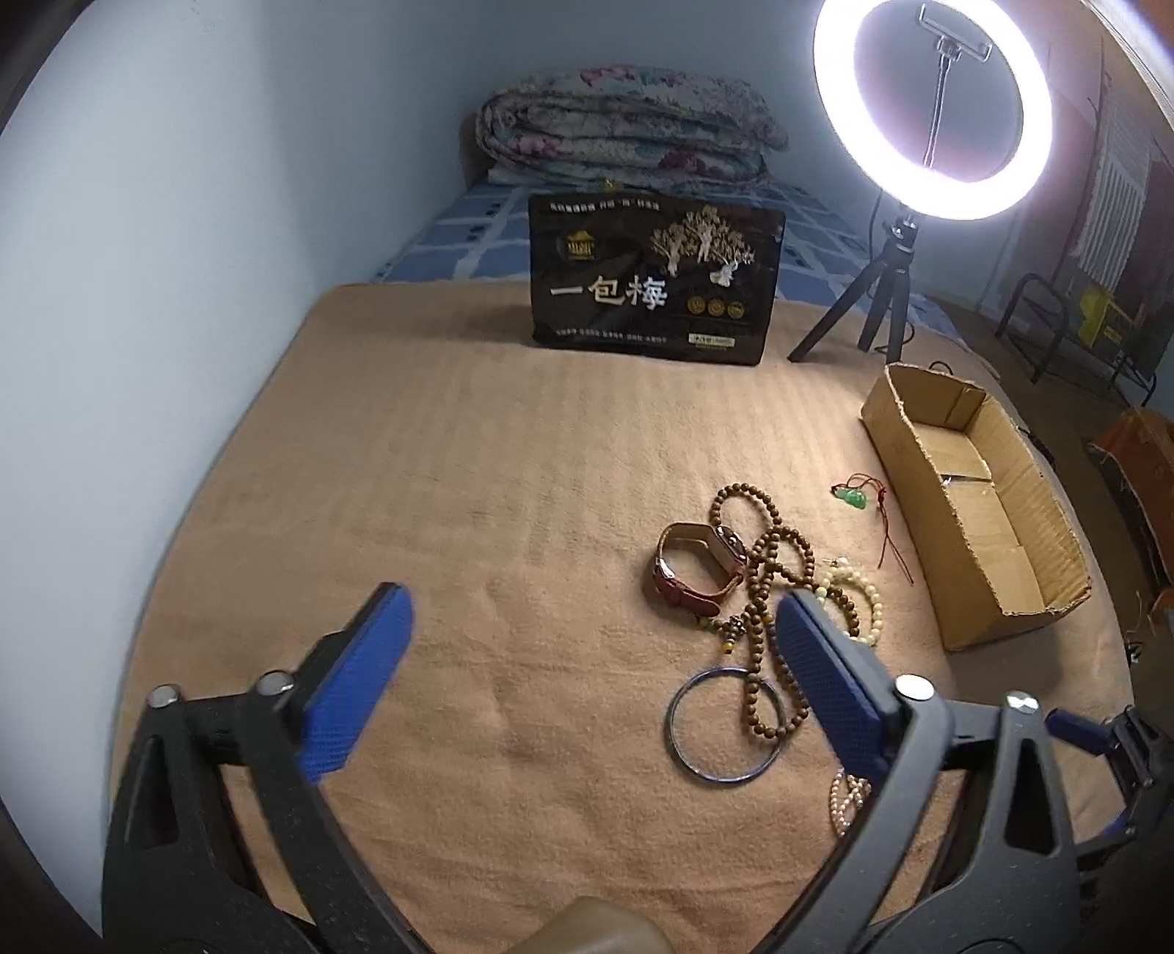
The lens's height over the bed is 25.8 centimetres.
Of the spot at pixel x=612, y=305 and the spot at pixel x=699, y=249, the spot at pixel x=699, y=249 is higher.
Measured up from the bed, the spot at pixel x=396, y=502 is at 0.0 centimetres.
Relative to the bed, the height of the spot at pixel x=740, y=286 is 7.8 centimetres.
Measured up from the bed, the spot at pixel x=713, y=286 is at 7.3 centimetres.
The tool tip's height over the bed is 13.7 centimetres.
